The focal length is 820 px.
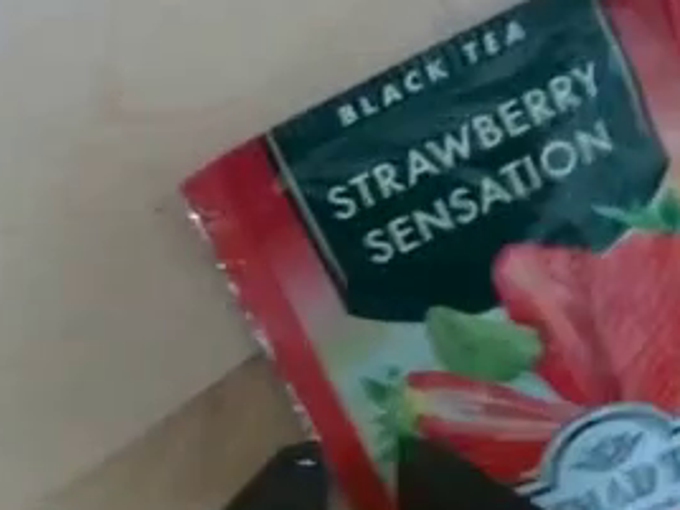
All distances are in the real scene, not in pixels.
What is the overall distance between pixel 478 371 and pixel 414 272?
12 millimetres

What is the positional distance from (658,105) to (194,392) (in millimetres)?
51

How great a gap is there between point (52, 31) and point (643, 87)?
0.174ft

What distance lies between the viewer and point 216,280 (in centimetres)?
7.5

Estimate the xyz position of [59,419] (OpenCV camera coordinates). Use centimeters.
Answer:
(-2.7, 1.6, 7.5)

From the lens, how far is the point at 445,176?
3.02 inches

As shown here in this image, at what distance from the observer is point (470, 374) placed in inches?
3.16

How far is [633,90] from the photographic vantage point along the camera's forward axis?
0.257ft

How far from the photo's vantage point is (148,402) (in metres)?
0.077

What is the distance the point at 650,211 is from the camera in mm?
80

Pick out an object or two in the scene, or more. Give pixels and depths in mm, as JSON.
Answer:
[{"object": "red strawberry tea sachet", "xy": [546, 270], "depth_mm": 80}]

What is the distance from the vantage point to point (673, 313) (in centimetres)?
8.3

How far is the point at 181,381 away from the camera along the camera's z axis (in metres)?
0.077

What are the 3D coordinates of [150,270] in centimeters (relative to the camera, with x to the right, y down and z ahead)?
(-1.7, 0.1, 7.4)

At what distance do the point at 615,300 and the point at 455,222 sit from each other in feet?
0.059
